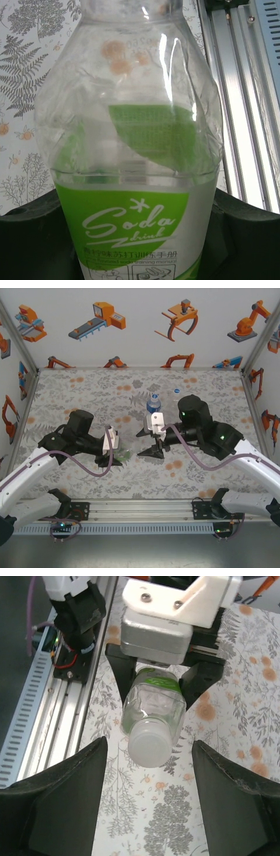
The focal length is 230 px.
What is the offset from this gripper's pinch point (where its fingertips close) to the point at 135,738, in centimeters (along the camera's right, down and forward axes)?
(-1.0, -0.3, 1.5)

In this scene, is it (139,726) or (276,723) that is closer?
(139,726)

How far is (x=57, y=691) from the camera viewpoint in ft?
1.59

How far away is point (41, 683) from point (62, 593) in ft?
0.62

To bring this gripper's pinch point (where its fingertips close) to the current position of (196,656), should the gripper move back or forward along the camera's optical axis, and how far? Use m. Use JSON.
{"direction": "forward", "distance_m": 0.036}

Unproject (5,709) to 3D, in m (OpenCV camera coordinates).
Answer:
(-0.262, -0.012, 0.456)

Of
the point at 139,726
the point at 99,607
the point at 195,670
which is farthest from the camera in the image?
the point at 99,607

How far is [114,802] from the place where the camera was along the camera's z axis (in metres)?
0.42

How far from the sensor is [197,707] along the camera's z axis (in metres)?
0.51

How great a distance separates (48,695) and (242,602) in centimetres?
66.8

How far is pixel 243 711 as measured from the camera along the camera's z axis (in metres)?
0.53

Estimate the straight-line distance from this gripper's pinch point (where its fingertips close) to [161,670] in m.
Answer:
0.12

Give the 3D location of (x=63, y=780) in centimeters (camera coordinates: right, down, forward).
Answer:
(-2.7, 2.3, 8.2)

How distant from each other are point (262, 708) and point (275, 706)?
37 mm

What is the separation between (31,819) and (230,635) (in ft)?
2.17

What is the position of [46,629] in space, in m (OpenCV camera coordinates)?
(-0.214, -0.200, 0.537)

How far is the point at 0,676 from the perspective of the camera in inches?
18.90

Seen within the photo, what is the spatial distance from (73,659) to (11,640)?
14.5 centimetres

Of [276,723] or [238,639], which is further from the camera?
[238,639]

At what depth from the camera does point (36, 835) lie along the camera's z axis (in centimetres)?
6.4

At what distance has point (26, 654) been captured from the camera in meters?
0.51

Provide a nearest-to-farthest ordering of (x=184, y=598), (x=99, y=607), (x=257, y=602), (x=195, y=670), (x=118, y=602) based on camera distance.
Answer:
(x=184, y=598) → (x=195, y=670) → (x=99, y=607) → (x=118, y=602) → (x=257, y=602)

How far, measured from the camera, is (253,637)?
61.6 cm

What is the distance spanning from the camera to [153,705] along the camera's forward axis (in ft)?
0.65

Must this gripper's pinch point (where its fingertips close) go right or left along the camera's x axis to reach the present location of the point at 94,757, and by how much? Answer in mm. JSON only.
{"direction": "left", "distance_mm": 29}

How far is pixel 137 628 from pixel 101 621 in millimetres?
482

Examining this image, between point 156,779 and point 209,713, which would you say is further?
point 209,713
